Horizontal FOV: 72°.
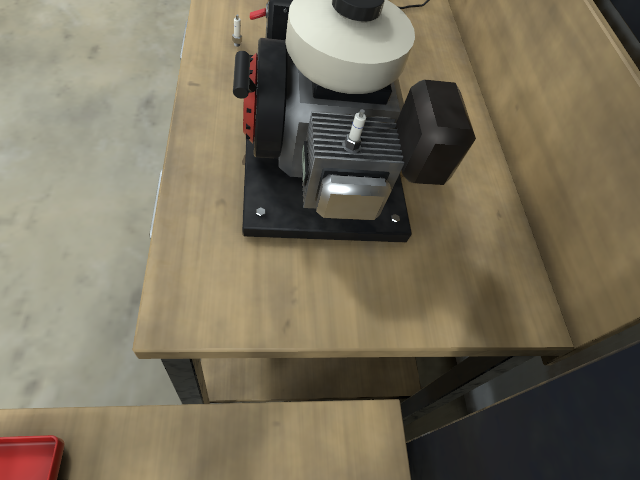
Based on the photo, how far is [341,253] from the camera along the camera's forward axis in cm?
78.0

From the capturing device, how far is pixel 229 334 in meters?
0.671

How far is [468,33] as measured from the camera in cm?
117.6

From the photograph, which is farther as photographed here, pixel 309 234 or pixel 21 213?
pixel 21 213

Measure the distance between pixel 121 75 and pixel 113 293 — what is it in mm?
1171

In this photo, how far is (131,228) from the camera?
172.6cm

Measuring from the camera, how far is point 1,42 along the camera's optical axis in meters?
2.142

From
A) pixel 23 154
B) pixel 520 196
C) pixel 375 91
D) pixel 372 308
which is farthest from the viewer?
pixel 23 154

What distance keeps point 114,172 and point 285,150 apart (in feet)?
4.492

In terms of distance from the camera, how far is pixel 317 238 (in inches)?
30.77

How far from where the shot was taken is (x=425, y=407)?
1.212 meters

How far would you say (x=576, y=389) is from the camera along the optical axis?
365 mm

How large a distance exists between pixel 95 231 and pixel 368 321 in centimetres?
136.4

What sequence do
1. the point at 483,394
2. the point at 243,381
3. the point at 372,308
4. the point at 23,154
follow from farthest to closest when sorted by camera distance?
the point at 23,154 > the point at 483,394 > the point at 243,381 > the point at 372,308

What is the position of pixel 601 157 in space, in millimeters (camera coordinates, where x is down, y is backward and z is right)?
(-134, -717, 456)

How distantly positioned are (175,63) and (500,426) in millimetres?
2301

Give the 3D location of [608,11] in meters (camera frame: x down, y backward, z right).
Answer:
(-0.516, -0.998, 0.651)

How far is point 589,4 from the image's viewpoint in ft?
2.488

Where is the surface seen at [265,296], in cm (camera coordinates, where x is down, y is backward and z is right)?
(9.1, -71.4, -8.8)

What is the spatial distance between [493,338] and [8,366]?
4.777 ft

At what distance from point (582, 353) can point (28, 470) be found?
108.5cm

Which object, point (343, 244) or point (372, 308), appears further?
point (343, 244)

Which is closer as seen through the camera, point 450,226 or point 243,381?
point 450,226
